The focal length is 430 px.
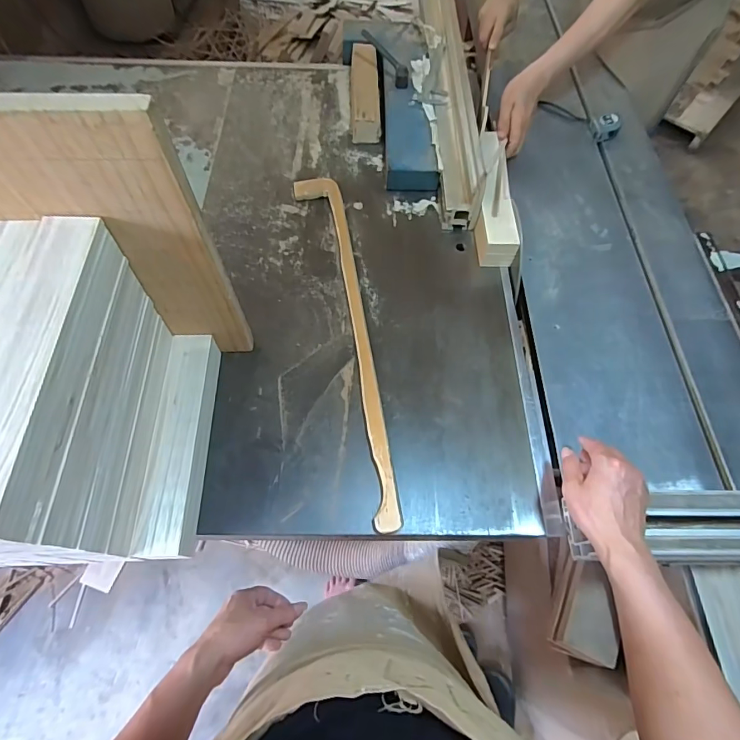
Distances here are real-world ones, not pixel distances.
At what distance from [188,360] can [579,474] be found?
1.810ft

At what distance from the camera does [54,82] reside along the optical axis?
3.562ft

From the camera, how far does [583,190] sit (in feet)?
2.995

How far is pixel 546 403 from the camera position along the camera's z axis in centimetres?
67.6

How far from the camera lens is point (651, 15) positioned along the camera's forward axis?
1.008 meters

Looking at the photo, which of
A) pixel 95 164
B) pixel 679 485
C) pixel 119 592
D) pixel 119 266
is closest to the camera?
pixel 95 164

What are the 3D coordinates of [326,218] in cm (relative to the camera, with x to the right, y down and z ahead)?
(-8.6, -30.2, 85.1)

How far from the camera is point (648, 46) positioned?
1033 mm

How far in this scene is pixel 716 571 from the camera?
2.045 feet

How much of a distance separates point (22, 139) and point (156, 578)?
1.344 m

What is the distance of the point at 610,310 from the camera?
2.484 ft

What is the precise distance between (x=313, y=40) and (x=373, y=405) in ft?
6.892

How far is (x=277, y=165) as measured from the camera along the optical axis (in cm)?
91.4

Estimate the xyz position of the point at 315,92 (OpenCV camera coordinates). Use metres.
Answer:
(-0.133, -0.682, 1.051)

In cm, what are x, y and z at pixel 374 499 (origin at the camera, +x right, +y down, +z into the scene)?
(0.7, 18.1, 59.7)

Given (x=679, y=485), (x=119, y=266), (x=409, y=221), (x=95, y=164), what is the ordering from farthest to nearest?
1. (x=409, y=221)
2. (x=679, y=485)
3. (x=119, y=266)
4. (x=95, y=164)

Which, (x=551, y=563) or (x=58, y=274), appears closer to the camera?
(x=58, y=274)

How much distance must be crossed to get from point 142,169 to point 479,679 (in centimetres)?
80.0

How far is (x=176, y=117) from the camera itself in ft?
3.292

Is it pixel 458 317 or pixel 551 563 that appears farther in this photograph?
pixel 551 563

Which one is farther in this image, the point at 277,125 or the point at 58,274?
the point at 277,125

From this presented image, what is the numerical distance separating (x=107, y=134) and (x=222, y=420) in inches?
15.74

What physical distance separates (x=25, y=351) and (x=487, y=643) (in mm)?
1430
